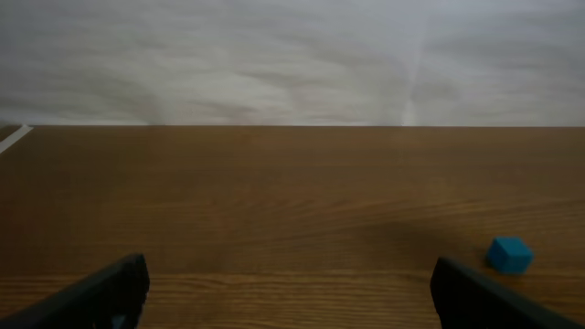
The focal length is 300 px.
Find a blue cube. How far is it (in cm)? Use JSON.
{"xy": [509, 254], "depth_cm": 29.7}
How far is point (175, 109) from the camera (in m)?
0.617
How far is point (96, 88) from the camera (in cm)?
59.0
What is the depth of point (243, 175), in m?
0.466
